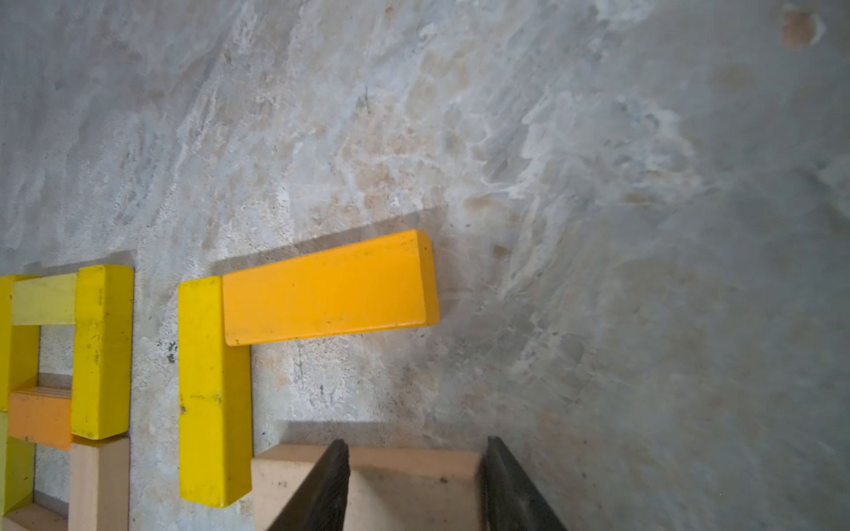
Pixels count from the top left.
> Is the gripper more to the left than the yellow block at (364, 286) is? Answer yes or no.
no
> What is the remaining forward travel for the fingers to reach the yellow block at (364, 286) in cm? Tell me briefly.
Estimated 2.8 cm.
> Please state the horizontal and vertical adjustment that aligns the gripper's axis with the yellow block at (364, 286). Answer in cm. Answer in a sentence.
Move the gripper 1.7 cm to the left and 4.0 cm up.
